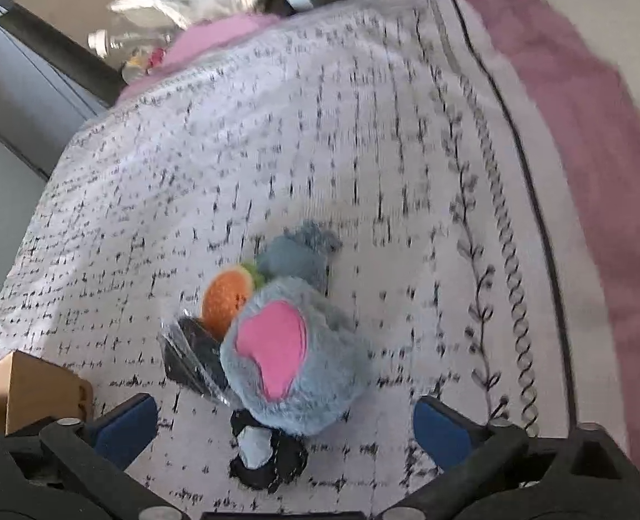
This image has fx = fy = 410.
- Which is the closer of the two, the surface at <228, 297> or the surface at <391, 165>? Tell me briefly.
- The surface at <228, 297>, by the look of it.
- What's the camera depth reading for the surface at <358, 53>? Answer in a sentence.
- The surface at <358, 53> sits about 45.7 centimetres away.
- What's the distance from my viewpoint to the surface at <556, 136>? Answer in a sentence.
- I'd say 30.1 centimetres.
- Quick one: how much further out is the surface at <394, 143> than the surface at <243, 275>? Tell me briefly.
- Roughly 5.8 centimetres.
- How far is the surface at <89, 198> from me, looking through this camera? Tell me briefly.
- About 55.8 centimetres from the camera.
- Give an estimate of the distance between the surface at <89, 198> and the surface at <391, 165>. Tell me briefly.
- Approximately 46.0 centimetres.
